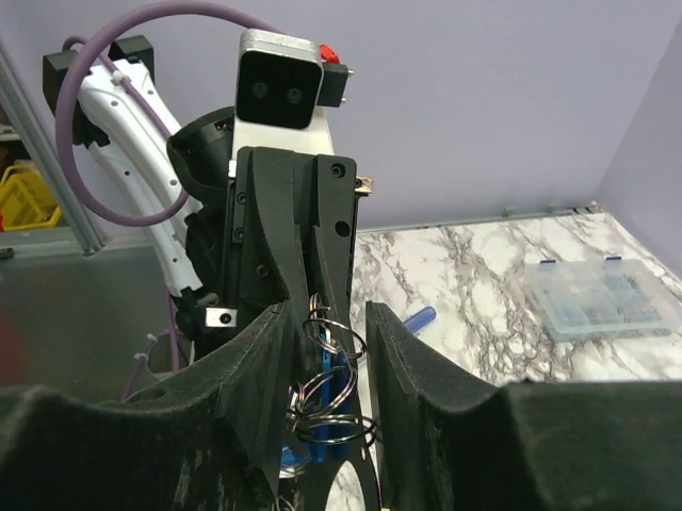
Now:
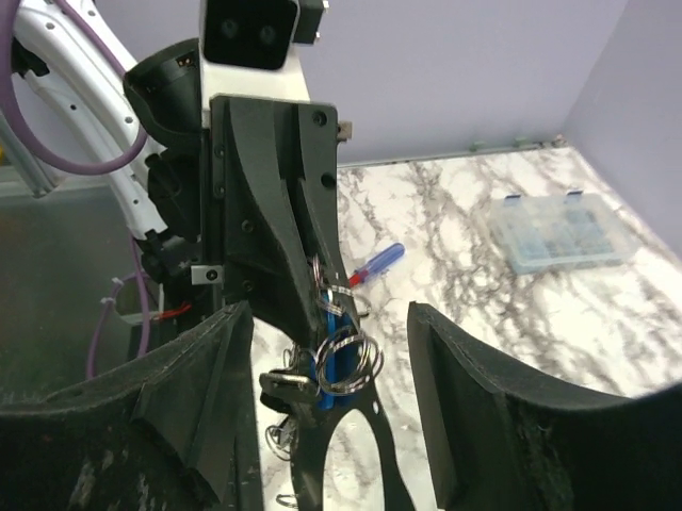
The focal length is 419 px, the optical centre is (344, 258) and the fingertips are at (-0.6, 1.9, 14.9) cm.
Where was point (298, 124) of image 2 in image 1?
[317, 174]
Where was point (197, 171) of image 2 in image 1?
[224, 220]
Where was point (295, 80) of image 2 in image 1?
[320, 138]
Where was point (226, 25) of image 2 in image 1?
[257, 86]
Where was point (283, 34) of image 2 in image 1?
[309, 95]
